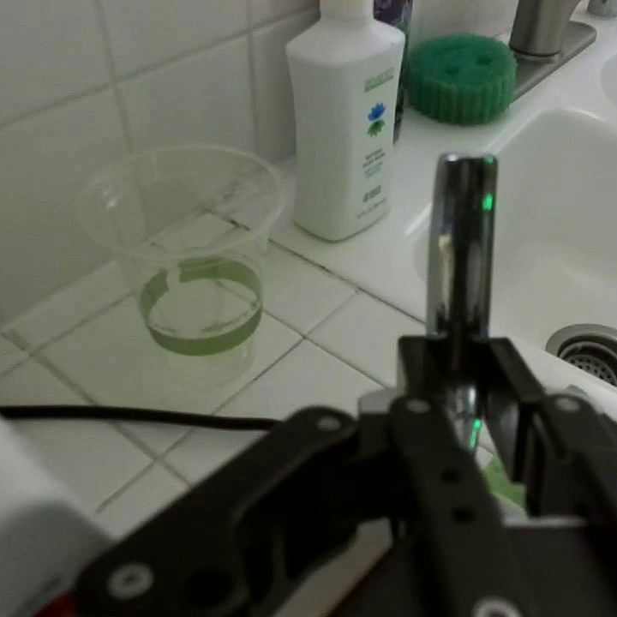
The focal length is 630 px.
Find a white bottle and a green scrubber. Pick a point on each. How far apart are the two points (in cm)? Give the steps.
White bottle: pixel (347, 52), depth ≈ 36.3 cm
Green scrubber: pixel (462, 65), depth ≈ 57.8 cm
Difference across the image ≈ 13.1 cm
Depth difference = 57.8 − 36.3 = 21.5 cm
Straight-line distance = √(difference across the image² + depth difference²) = √(13.1² + 21.5²) = 25.2 cm
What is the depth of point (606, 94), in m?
0.743
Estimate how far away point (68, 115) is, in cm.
34.9
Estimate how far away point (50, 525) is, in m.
0.090
